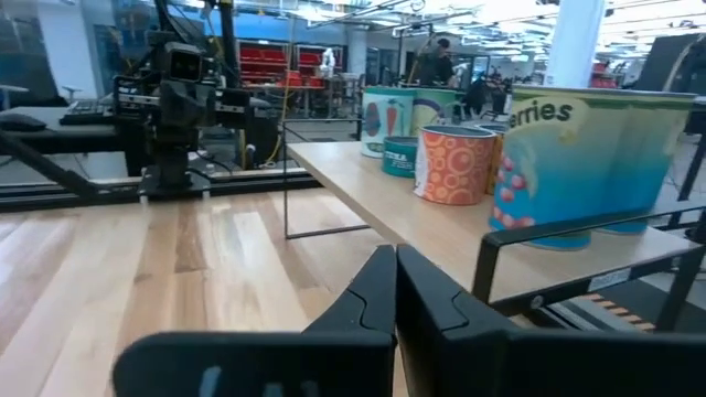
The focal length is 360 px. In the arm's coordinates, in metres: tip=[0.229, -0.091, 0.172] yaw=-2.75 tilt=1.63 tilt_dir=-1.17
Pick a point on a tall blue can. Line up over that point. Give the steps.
Tall blue can: pixel (585, 165)
Spot straight below the gripper: below the image
Error right in the image ~ 0.125 m
Error up in the image ~ 0.117 m
Image right, in the arm's axes = (cos(yaw), sin(yaw)) = (cos(-2.75), sin(-2.75)) = (-0.924, -0.382)
Image up, in the arm's axes = (-sin(yaw), cos(yaw)) = (0.382, -0.924)
Move = error right * image right + error up * image up = 0.125 * (-0.924, -0.382) + 0.117 * (0.382, -0.924) = (-0.071, -0.156) m
New position = tip + move = (0.229, -0.091) + (-0.071, -0.156) = (0.158, -0.247) m
Distance to move = sqrt((-0.071)**2 + (-0.156)**2) = 0.171 m
Already lined up (within 0.02 m)? 0.171 >= 0.02, so no
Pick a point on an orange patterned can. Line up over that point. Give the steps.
Orange patterned can: pixel (455, 164)
Spot straight below the gripper: below the image
Error right in the image ~ 0.066 m
Error up in the image ~ 0.191 m
Image right, in the arm's axes = (cos(yaw), sin(yaw)) = (cos(-2.75), sin(-2.75)) = (-0.924, -0.382)
Image up, in the arm's axes = (-sin(yaw), cos(yaw)) = (0.382, -0.924)
Move = error right * image right + error up * image up = 0.066 * (-0.924, -0.382) + 0.191 * (0.382, -0.924) = (0.012, -0.202) m
New position = tip + move = (0.229, -0.091) + (0.012, -0.202) = (0.241, -0.293) m
Distance to move = sqrt(0.012**2 + (-0.202)**2) = 0.202 m
Already lined up (within 0.02 m)? 0.202 >= 0.02, so no
